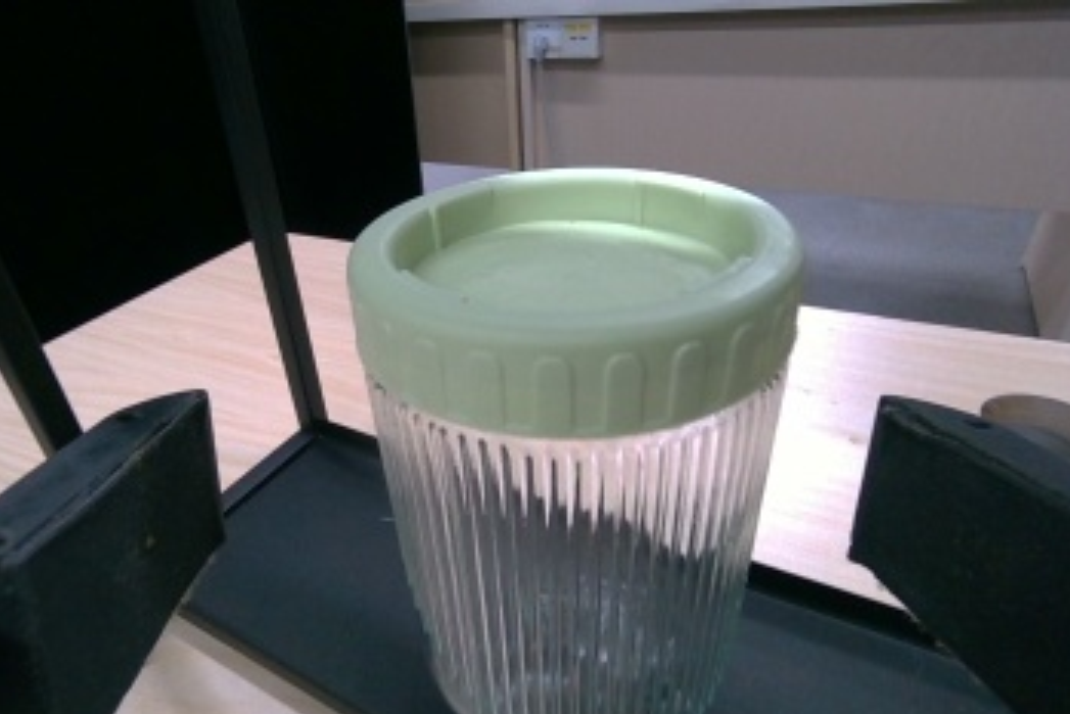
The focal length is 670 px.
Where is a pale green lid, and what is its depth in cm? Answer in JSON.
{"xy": [565, 329], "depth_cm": 9.0}
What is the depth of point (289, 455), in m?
0.293
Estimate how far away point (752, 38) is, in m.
1.277
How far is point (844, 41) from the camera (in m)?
1.209
